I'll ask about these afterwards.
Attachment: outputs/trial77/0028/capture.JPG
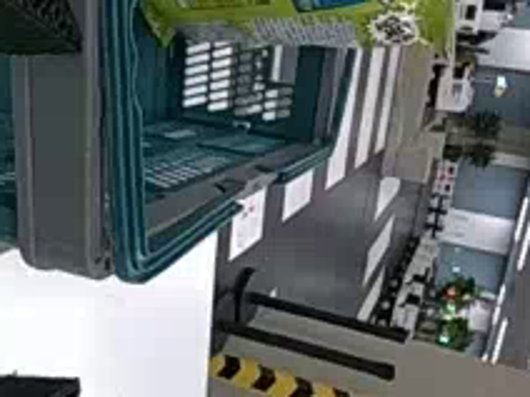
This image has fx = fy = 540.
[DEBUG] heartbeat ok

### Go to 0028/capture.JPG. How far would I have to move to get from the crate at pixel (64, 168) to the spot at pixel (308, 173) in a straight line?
Straight line: 3.53 meters.

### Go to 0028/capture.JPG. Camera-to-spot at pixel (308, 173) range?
Close to 3.69 meters.

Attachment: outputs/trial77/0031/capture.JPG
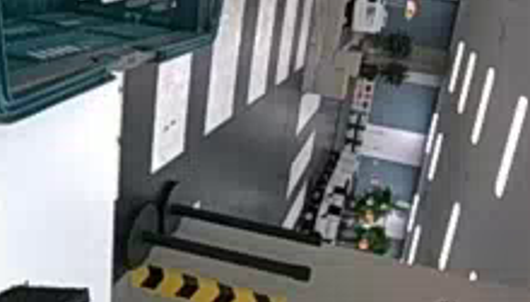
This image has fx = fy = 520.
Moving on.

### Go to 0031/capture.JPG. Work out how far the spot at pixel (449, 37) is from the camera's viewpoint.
The depth is 13.76 meters.

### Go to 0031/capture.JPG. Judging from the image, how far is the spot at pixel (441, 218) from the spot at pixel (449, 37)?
Straight line: 6.08 meters.

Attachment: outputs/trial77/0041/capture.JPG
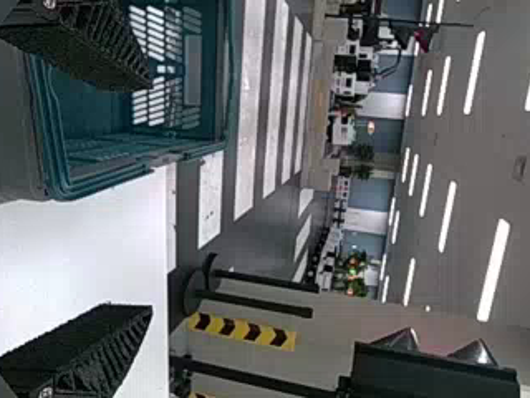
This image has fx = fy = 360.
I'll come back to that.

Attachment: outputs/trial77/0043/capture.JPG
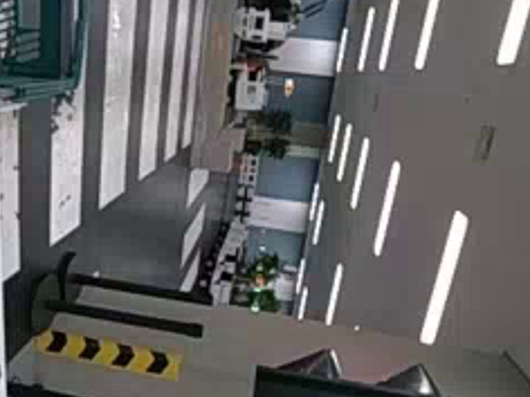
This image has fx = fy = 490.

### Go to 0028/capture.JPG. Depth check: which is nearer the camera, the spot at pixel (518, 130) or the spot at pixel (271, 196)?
the spot at pixel (271, 196)

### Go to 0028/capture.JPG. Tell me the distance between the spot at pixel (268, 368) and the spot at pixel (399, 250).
That's roughly 8.45 meters.

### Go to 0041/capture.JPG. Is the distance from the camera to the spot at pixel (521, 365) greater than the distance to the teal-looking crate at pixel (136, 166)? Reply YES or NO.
YES

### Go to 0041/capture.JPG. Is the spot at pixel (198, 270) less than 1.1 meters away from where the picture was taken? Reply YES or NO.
NO

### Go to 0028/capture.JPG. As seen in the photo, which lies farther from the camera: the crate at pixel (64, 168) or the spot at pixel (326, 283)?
The spot at pixel (326, 283), I'd say.

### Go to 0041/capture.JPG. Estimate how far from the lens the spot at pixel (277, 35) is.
About 3.91 meters.

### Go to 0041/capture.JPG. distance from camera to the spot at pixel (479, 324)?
Its depth is about 2.74 meters.

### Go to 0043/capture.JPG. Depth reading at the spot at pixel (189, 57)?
The depth is 5.60 meters.

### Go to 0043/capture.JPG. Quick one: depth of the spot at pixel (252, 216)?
Estimated at 14.41 meters.

